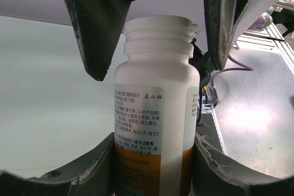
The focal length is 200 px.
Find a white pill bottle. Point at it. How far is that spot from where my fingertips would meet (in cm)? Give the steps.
Where the fingertips would meet: pixel (155, 136), depth ≈ 14.9 cm
White pill bottle: pixel (155, 92), depth ≈ 9.6 cm
Forward = object depth - fingertip depth = 9.6 - 14.9 = -5.3 cm
Right of the fingertips ≈ 0.0 cm
Down from the fingertips ≈ -2.8 cm
Distance = sqrt(forward^2 + right^2 + down^2) = sqrt((-5.3)^2 + 0.0^2 + (-2.8)^2) = 6.0 cm
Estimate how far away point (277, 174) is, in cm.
46.7
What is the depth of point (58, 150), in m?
0.381
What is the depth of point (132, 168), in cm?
10.7
